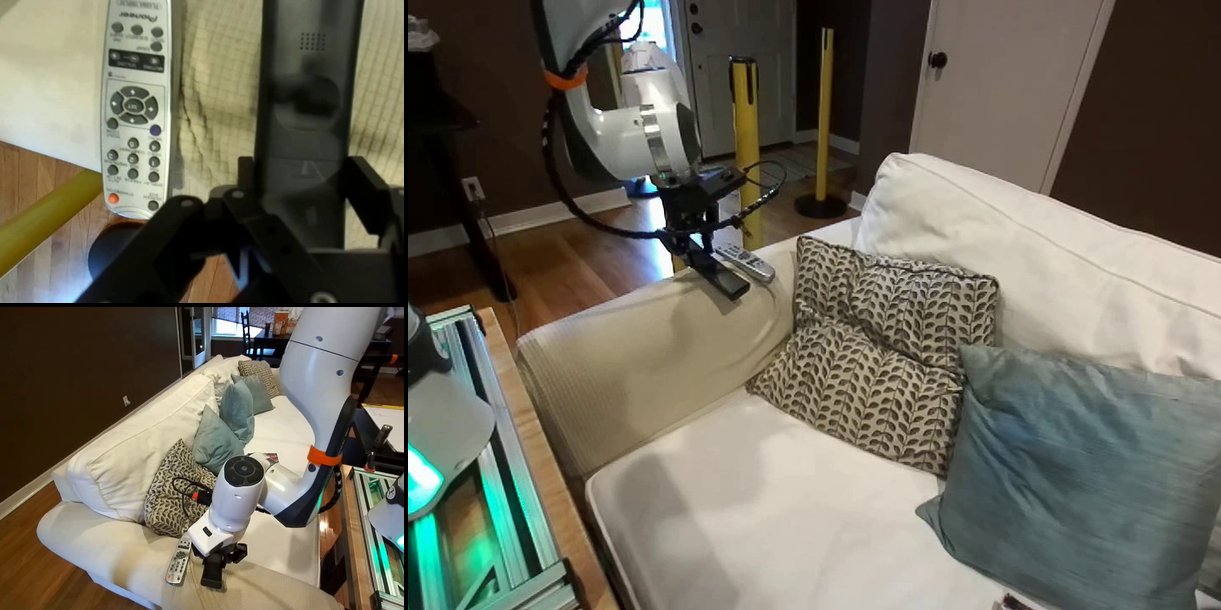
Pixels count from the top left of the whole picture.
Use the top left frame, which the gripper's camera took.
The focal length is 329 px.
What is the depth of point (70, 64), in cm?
22.5
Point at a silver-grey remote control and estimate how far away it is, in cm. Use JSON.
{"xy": [136, 106], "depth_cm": 20.3}
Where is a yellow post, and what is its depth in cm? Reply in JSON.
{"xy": [25, 235], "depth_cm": 53.6}
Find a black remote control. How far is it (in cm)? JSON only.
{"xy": [308, 128], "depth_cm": 16.6}
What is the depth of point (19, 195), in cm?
114.1
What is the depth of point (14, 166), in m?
1.103
